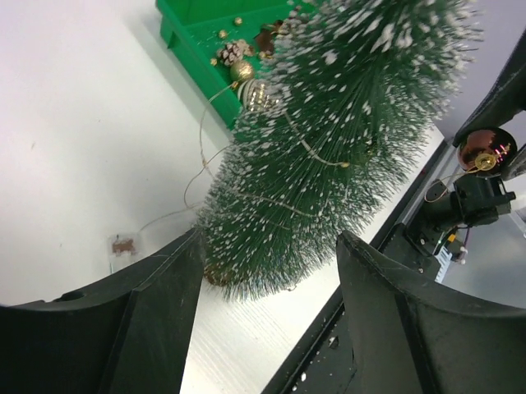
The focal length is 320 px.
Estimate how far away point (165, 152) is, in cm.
42.2
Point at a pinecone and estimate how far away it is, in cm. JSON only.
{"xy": [231, 53], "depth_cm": 49.6}
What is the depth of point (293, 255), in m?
0.228
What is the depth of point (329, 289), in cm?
47.0
